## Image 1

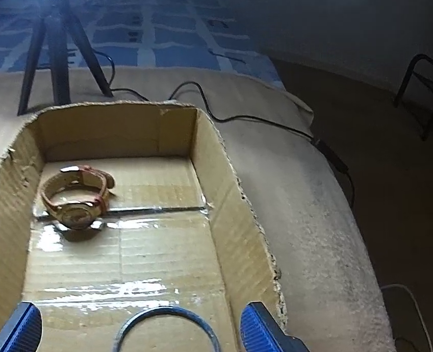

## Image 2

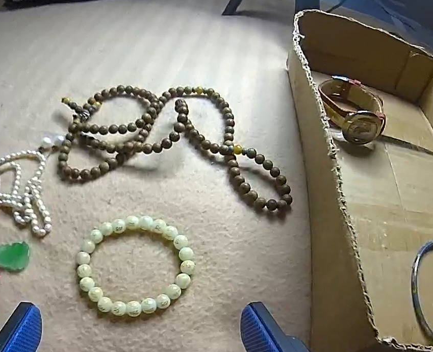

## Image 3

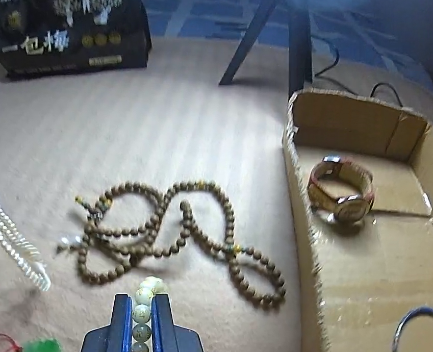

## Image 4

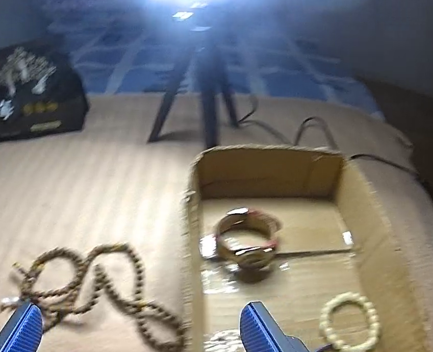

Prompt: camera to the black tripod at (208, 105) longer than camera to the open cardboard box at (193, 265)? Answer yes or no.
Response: Yes

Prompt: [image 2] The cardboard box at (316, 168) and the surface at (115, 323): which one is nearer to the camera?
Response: The surface at (115, 323)

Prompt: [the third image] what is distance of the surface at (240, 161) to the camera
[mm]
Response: Roughly 299 millimetres

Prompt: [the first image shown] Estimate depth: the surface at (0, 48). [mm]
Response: Roughly 569 millimetres

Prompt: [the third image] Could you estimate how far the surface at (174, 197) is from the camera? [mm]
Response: Roughly 264 millimetres

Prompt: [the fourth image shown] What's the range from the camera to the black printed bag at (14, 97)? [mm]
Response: Roughly 393 millimetres

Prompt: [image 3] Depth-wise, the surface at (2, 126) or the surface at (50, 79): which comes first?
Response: The surface at (2, 126)

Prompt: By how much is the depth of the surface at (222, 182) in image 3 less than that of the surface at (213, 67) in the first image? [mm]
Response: 293 millimetres

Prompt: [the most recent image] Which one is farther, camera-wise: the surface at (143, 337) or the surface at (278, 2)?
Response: The surface at (278, 2)

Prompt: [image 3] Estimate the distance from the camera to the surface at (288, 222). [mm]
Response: Roughly 252 millimetres

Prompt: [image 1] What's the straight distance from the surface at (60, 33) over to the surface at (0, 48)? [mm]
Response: Roughly 465 millimetres

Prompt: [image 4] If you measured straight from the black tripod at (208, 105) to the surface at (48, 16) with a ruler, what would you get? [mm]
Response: Roughly 952 millimetres

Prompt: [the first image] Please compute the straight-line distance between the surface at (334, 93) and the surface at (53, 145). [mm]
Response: Roughly 1471 millimetres

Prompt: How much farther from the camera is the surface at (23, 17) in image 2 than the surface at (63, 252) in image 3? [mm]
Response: 122 millimetres

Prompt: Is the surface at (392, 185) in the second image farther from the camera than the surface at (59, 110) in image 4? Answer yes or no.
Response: No

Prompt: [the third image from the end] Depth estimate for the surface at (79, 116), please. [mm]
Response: Roughly 213 millimetres

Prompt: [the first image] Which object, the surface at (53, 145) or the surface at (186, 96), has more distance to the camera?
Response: The surface at (186, 96)

